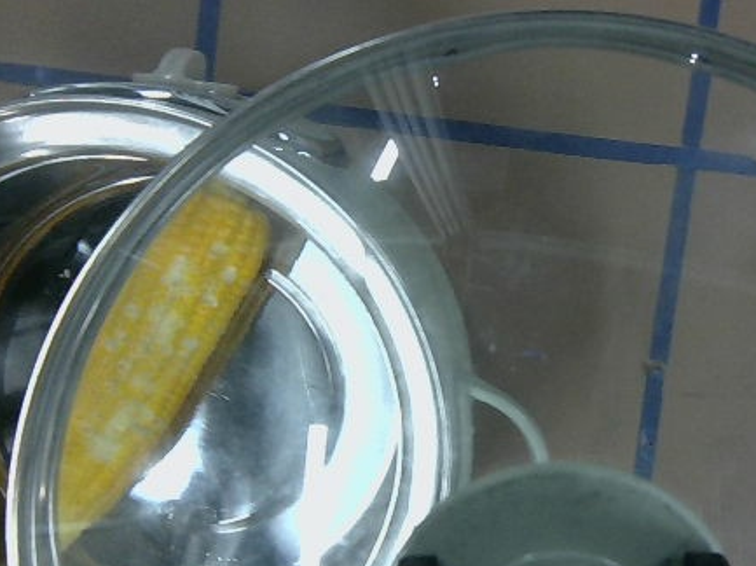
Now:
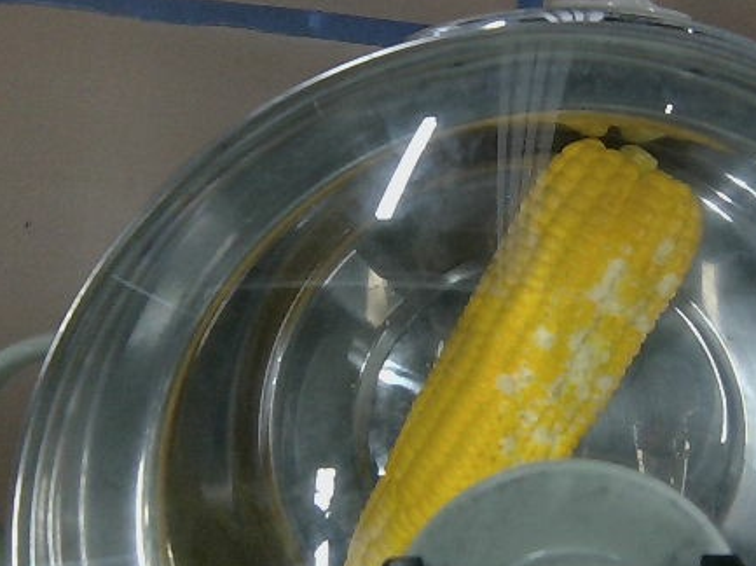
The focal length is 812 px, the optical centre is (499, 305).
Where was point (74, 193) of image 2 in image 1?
out of view
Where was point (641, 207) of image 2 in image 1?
[199, 218]
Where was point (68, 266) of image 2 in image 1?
out of view
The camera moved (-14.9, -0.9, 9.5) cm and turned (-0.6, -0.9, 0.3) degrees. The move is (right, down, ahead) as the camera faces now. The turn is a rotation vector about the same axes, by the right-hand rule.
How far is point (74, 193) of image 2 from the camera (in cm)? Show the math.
Same point in image 1: out of view, so can't triangulate
Estimated depth ~ 31.0 cm
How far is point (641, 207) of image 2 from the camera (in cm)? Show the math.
Same point in image 1: (199, 218)
Lens distortion: small
Without the rotation = (199, 218) rotated by (0.6, 0.9, -0.3) degrees = (213, 211)
Parallax in x = 213 - 641 = -428 px
Pixels from centre = 213 - 499 = -286 px
Depth = (focal length * move right - pixels from centre * move ahead) / parallax = (812 * (-14.9) - (-286) * 9.5) / (-428) = (-12098.8 - (-2717)) / (-428) = -9381.8 / (-428) = 21.9 cm
